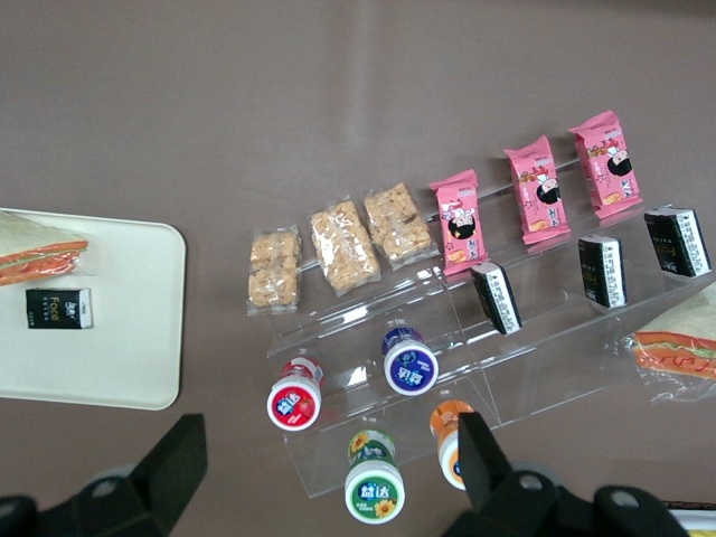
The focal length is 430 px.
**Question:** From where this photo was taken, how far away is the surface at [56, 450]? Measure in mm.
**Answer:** 626

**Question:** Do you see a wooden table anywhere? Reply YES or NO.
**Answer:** NO

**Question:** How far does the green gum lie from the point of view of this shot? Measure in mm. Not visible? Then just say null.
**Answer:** 391

